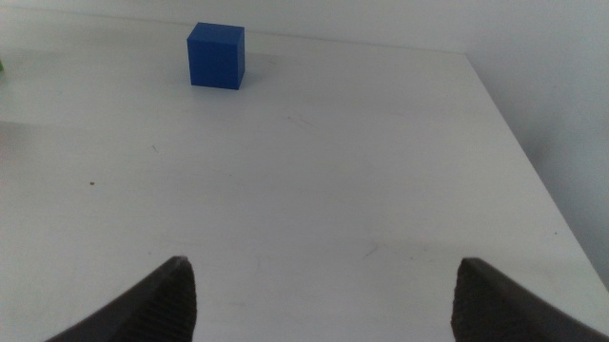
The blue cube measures 0.058m across.
